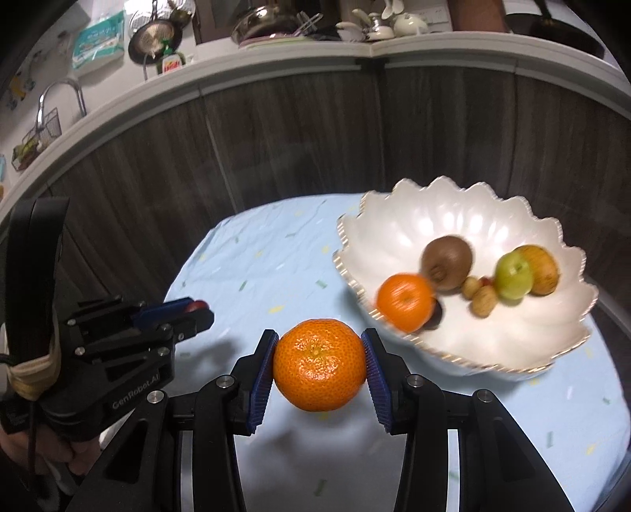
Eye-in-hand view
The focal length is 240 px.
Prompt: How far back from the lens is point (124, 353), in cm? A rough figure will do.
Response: Estimated at 9 cm.

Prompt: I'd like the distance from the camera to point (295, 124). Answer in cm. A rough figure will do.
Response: Approximately 48 cm.

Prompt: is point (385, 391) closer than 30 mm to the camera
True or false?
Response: False.

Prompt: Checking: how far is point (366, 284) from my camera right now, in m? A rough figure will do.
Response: It's about 0.22 m away.

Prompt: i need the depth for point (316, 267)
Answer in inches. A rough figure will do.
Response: Roughly 12 in from the viewpoint.

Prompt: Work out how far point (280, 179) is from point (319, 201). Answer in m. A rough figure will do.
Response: Roughly 0.16 m.

